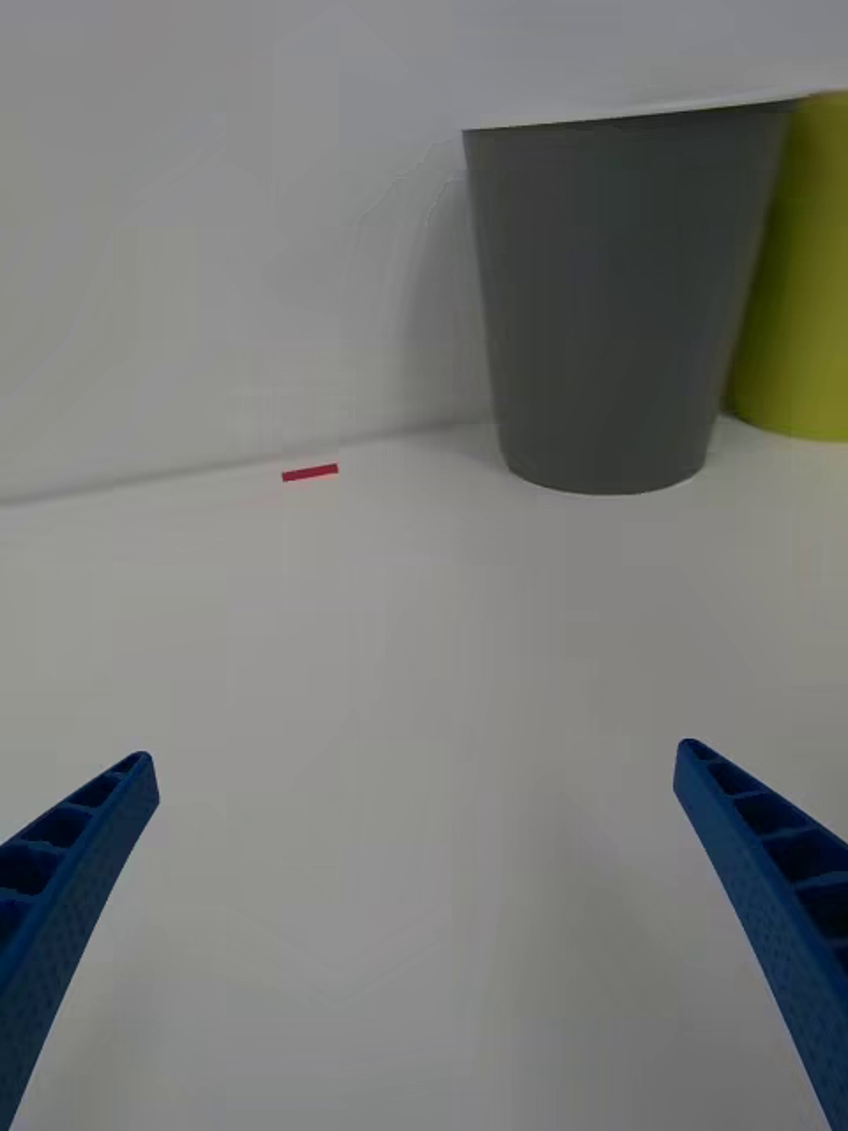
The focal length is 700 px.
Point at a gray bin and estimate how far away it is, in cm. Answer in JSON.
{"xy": [613, 292], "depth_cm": 40.4}
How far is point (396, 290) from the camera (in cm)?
54.1
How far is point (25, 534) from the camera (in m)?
0.511
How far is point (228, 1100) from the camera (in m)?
0.193
